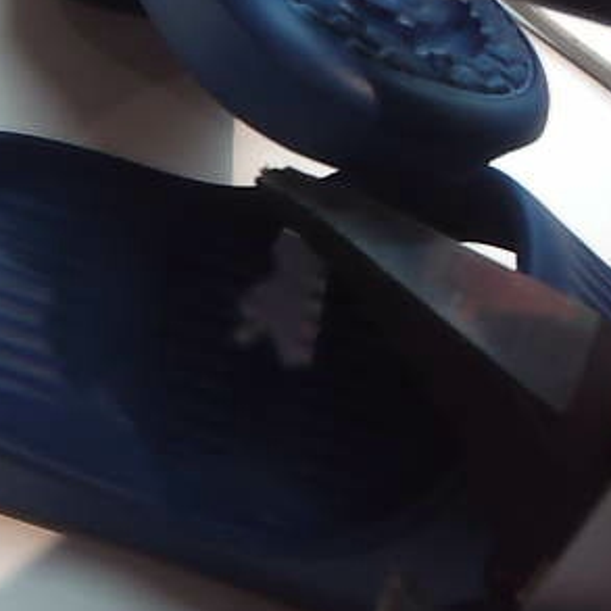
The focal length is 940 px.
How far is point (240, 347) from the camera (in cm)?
24.2
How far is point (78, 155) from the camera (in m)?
0.249
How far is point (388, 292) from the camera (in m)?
0.171
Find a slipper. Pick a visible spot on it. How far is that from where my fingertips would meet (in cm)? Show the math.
Where the fingertips would meet: pixel (92, 602), depth: about 9.5 cm
Slipper: pixel (94, 345), depth: about 22.9 cm
Ahead = object depth - fingertip depth = 22.9 - 9.5 = 13.4 cm
Right of the fingertips: about -1.2 cm
Down from the fingertips: about -0.8 cm
Distance = sqrt(ahead^2 + right^2 + down^2) = sqrt(13.4^2 + (-1.2)^2 + (-0.8)^2) = 13.5 cm
